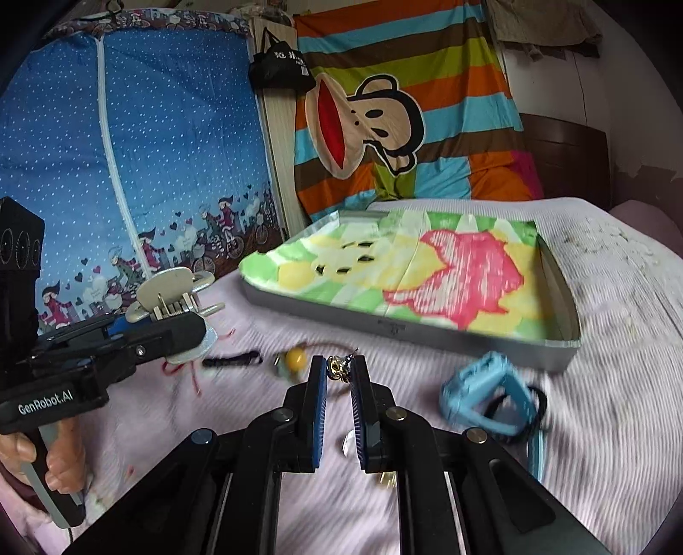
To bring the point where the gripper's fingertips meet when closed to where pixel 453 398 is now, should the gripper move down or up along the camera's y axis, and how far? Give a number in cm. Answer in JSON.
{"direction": "down", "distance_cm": 2.6}

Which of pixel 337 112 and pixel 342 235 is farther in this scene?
pixel 337 112

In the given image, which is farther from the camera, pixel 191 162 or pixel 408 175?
pixel 408 175

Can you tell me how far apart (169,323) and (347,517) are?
14.6cm

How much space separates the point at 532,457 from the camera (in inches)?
3.98

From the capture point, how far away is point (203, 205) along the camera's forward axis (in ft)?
2.745

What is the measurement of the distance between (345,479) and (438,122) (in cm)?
151.1

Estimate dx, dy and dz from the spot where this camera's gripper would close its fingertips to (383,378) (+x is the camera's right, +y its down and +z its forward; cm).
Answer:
(3.4, 2.5, 6.2)

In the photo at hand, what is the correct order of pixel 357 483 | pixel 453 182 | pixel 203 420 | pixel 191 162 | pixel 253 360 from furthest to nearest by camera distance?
pixel 453 182, pixel 191 162, pixel 253 360, pixel 203 420, pixel 357 483

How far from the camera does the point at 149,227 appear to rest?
669 millimetres

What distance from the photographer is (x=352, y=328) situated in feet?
0.753

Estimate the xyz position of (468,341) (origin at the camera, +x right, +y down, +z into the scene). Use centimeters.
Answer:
(9.8, 3.3, 17.7)

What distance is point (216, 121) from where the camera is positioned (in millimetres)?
790

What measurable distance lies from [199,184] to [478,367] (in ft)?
3.298

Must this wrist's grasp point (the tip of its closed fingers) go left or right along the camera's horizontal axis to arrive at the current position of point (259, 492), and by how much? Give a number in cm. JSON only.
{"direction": "left", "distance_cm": 1.9}

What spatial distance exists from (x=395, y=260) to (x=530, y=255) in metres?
0.193

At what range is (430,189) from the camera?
3.550 ft

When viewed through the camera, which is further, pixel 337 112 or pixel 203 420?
pixel 337 112

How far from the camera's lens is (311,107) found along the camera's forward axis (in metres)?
1.188

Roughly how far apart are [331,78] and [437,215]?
1.372 metres

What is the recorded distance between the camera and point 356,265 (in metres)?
0.337

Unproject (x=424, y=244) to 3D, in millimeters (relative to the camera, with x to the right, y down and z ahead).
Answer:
(126, -76, 358)

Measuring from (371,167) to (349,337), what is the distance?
1171mm

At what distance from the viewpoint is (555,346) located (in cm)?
14.1

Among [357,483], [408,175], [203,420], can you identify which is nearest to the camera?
[357,483]

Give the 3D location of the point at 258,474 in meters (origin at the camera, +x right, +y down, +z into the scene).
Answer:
(-0.020, 0.044, 0.053)

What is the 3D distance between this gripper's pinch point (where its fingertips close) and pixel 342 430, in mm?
69
